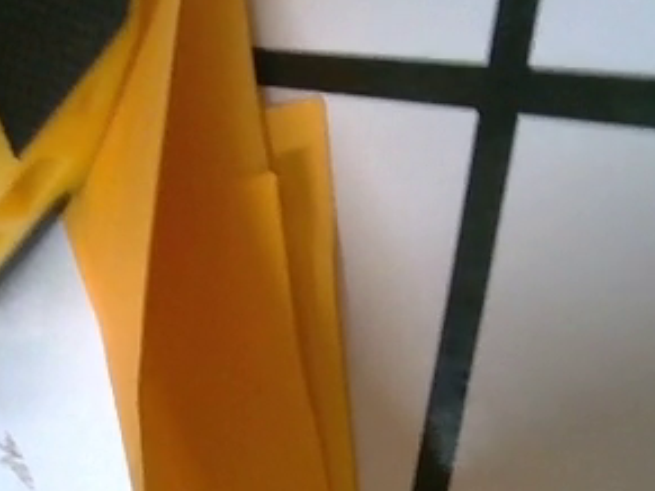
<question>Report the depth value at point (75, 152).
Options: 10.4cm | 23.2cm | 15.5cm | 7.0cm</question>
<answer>10.4cm</answer>
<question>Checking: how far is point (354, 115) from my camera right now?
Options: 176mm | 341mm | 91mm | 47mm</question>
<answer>91mm</answer>
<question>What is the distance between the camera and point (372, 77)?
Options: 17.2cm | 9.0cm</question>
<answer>9.0cm</answer>
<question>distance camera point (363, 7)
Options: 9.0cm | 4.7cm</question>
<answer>9.0cm</answer>
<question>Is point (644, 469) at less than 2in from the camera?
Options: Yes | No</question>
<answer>No</answer>
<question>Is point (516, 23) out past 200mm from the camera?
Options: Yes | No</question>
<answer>No</answer>
